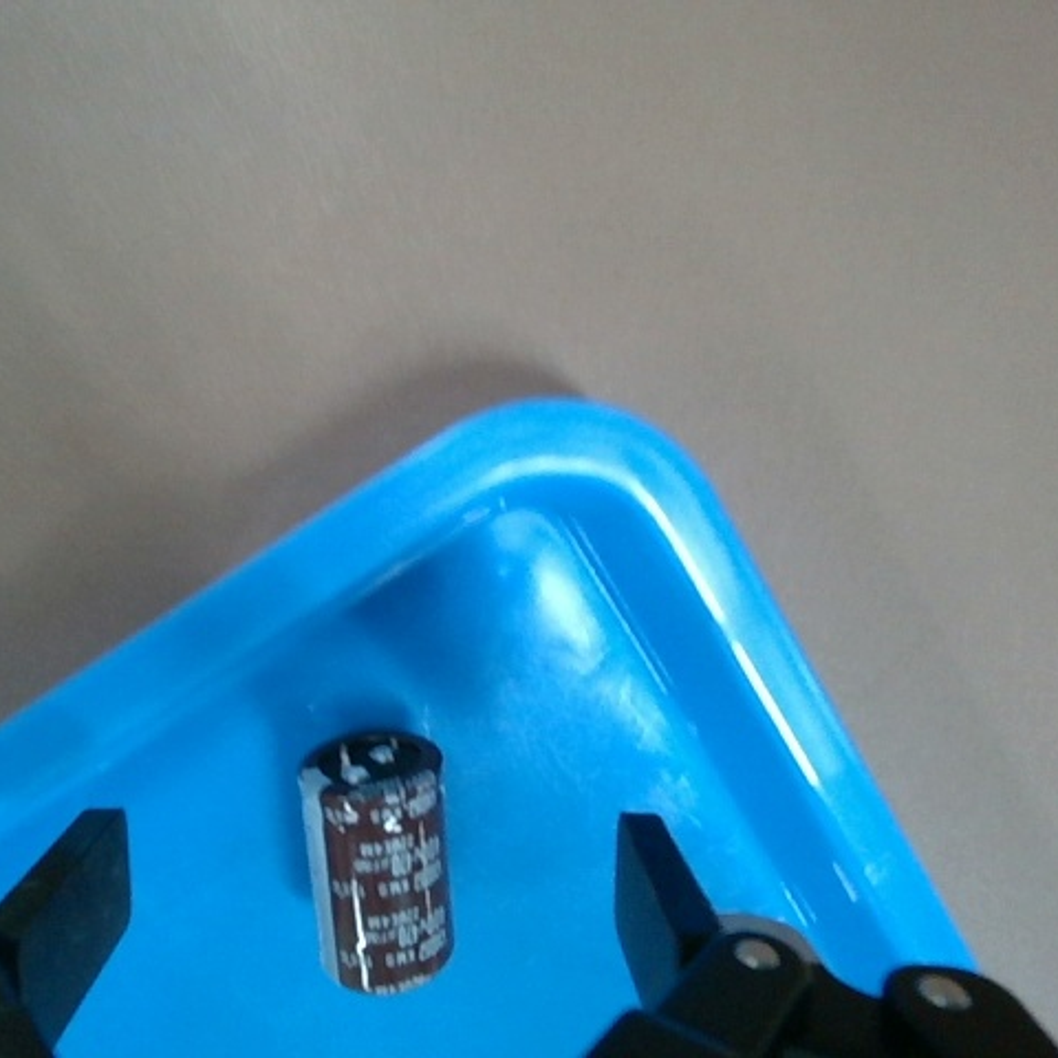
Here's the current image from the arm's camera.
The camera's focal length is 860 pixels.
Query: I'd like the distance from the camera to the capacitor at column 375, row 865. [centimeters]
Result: Maybe 17.0 centimeters.
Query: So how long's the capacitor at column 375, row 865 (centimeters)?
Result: 5.4 centimeters end to end.
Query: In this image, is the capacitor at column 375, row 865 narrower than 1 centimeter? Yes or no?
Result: No.
